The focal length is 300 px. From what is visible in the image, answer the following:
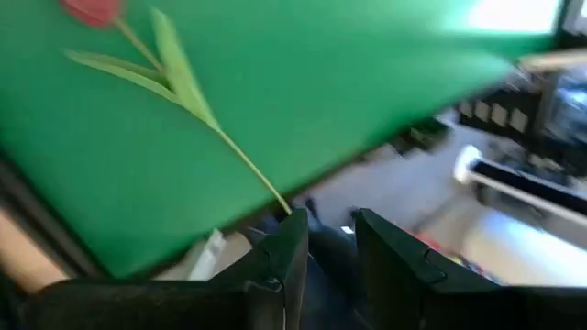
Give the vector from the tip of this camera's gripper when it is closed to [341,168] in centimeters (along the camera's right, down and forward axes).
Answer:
(5.1, -1.9, 29.6)

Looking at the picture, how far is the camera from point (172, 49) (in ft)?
0.769

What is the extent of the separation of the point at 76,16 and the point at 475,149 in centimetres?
281.6

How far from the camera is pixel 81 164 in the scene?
236 millimetres

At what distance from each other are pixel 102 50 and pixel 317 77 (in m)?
0.196

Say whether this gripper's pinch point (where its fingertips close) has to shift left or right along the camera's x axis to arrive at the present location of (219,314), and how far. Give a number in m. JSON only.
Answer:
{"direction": "left", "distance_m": 0.020}

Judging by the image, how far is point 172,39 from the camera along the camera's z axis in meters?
0.232

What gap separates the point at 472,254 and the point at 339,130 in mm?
3387

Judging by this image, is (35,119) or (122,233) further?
(122,233)

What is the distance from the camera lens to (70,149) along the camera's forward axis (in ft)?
0.745

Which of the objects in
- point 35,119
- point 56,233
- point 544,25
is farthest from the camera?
point 544,25

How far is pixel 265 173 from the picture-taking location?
341mm

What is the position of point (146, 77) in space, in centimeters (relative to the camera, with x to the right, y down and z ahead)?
(-11.8, -7.1, 23.2)

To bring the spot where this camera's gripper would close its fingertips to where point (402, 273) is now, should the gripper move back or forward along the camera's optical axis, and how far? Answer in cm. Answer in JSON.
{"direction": "back", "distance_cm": 4.8}

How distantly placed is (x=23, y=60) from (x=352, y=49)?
283 millimetres

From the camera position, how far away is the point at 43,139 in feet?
0.708

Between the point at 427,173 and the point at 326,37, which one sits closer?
the point at 326,37

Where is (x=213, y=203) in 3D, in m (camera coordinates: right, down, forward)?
(-0.089, 0.038, 0.319)

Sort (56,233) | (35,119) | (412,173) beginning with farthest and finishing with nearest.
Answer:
(412,173) → (56,233) → (35,119)

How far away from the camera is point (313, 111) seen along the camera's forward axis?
1.106ft

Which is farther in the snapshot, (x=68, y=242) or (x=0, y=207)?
(x=68, y=242)

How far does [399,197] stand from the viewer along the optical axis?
215.0 centimetres

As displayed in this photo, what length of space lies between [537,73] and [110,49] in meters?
0.812

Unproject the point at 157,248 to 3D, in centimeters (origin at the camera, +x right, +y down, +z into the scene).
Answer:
(-14.4, 8.4, 30.6)

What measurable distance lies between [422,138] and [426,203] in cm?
220.5

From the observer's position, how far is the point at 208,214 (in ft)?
1.057

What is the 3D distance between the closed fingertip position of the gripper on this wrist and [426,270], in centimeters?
5.2
